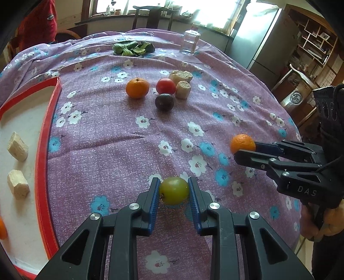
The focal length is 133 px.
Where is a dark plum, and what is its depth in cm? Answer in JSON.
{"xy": [164, 102], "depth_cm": 17.9}
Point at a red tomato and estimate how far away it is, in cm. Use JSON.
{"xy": [165, 86], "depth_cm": 19.5}
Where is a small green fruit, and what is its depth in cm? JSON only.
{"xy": [173, 190], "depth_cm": 10.6}
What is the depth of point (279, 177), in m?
0.089
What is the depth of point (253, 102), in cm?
28.6
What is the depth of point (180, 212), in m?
0.122
